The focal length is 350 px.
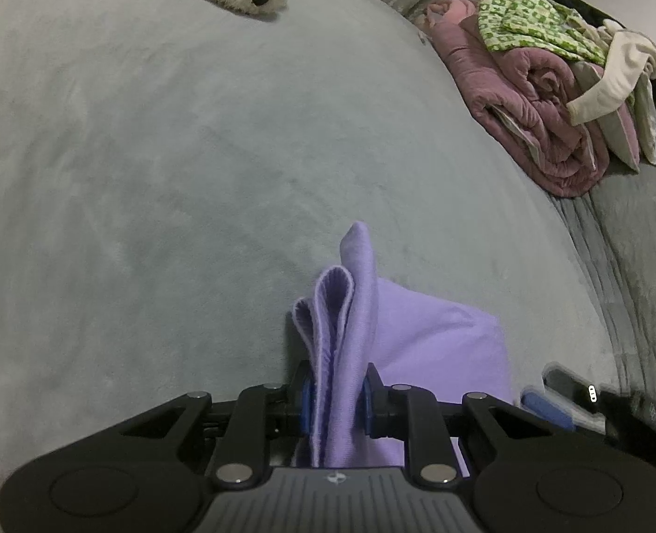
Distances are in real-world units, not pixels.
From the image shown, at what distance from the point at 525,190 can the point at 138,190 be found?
78.7cm

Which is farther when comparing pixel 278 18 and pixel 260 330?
pixel 278 18

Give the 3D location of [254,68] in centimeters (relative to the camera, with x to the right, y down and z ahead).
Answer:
(-6.3, -16.8, 25.3)

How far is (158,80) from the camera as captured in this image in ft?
0.595

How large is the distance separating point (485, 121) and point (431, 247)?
654 millimetres

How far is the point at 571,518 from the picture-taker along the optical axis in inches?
1.35

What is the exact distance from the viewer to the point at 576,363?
1.414ft

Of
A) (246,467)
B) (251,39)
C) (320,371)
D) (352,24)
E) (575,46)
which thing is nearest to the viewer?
(246,467)

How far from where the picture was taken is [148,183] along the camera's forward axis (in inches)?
5.81

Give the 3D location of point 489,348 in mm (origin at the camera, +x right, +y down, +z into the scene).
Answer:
(114, 57, 218)

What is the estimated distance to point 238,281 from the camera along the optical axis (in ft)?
0.513

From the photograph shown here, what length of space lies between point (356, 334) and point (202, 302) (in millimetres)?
66

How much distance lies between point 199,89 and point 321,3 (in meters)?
0.480

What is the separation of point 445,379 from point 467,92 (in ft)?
2.681

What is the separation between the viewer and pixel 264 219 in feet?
0.601

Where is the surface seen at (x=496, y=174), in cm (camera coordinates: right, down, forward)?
(31.4, -17.5, 57.6)

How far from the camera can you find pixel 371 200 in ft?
0.845

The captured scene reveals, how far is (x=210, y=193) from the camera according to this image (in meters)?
0.169

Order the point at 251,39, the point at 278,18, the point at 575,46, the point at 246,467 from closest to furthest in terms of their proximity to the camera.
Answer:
the point at 246,467 < the point at 251,39 < the point at 278,18 < the point at 575,46

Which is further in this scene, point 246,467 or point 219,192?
point 219,192

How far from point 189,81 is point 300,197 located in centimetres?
11.7

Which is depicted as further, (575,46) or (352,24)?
(575,46)

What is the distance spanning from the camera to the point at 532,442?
0.191 feet
